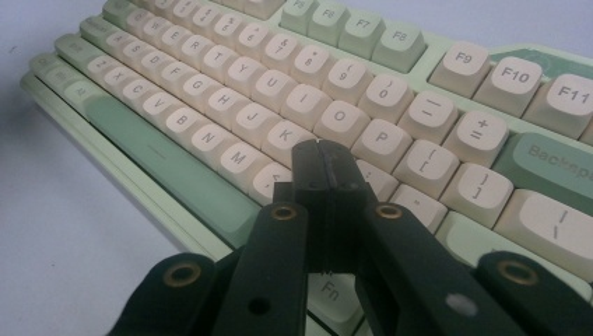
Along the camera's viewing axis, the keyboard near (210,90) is fifteen centimetres out.
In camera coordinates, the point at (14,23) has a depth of twenty-seven centimetres.
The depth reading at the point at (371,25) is fourteen centimetres.
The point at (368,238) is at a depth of seven centimetres.
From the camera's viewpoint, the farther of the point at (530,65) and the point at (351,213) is the point at (530,65).
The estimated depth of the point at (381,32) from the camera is fourteen centimetres.
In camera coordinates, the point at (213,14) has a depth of seventeen centimetres.
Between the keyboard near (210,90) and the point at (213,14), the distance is five centimetres.
